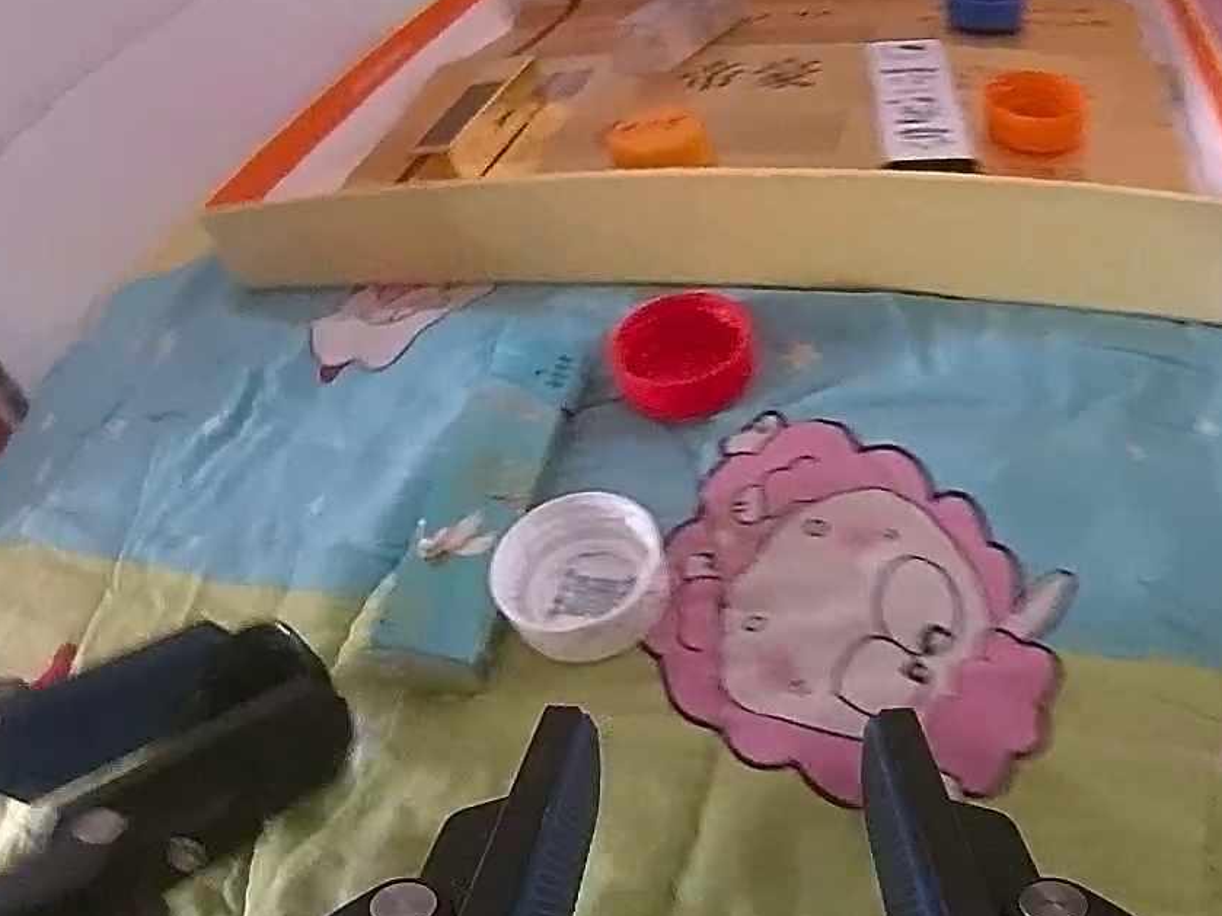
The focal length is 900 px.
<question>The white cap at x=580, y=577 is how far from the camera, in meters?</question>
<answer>From where the picture was taken, the white cap at x=580, y=577 is about 0.159 meters away.</answer>
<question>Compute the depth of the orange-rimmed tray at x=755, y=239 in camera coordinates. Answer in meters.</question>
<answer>The depth of the orange-rimmed tray at x=755, y=239 is 0.201 meters.</answer>
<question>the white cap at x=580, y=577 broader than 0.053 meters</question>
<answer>Nope.</answer>
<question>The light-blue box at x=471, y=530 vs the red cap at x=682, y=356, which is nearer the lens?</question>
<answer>In the comparison between the light-blue box at x=471, y=530 and the red cap at x=682, y=356, the closer to the camera is the light-blue box.</answer>
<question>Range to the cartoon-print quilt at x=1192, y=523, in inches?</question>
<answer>From the lens, the cartoon-print quilt at x=1192, y=523 is about 6.0 inches away.</answer>
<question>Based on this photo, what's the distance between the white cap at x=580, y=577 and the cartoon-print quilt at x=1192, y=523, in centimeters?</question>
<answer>Straight-line distance, the white cap at x=580, y=577 to the cartoon-print quilt at x=1192, y=523: 11.3 centimeters.</answer>
